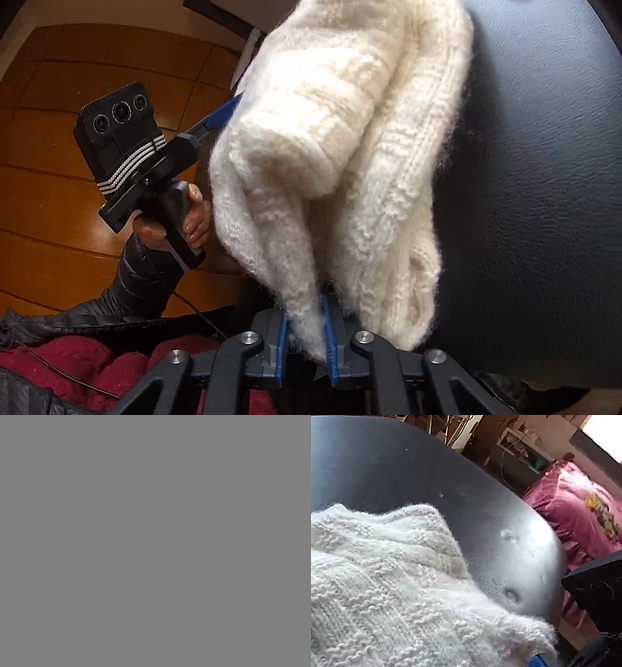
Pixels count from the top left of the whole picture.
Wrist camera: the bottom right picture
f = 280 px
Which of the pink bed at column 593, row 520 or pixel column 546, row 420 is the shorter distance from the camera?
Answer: The pink bed at column 593, row 520
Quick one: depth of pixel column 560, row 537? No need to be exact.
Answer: Approx. 0.9 meters
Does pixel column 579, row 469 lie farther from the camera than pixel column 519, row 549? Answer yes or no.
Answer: Yes
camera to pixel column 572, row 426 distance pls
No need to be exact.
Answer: Approx. 2.5 meters
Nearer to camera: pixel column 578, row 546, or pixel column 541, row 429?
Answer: Pixel column 578, row 546
